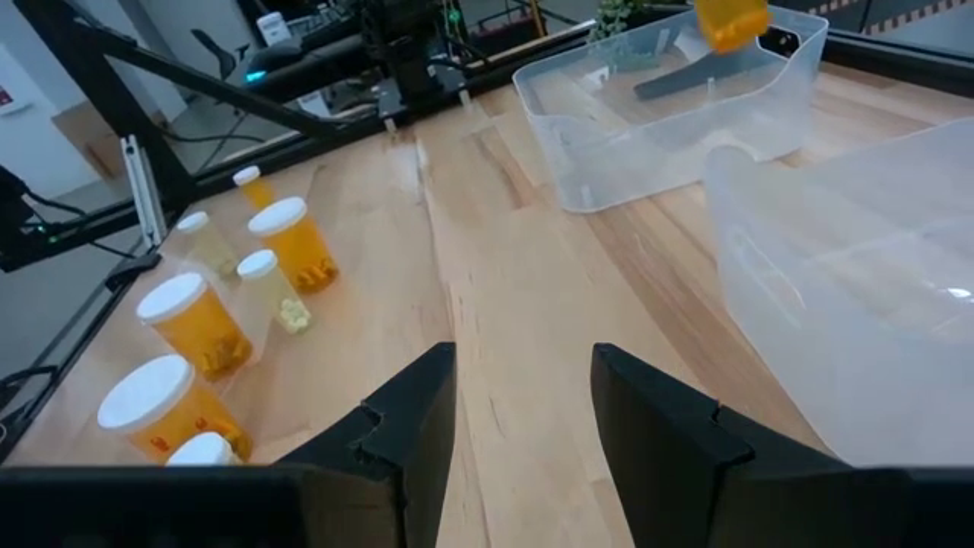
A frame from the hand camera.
Q1. Tell me whether the white cap @ x=146, y=393 needs to go down or up in the image to reach the small pale bottle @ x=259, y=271.
A1. Up.

Q2. Holding the small pale bottle in place, would the gripper need a rightward shift to come in line with it? (yes/no)
A2. No.

Q3. Which direction, right or left, takes the gripper closer to the white cap @ x=146, y=393?
A3. Left.

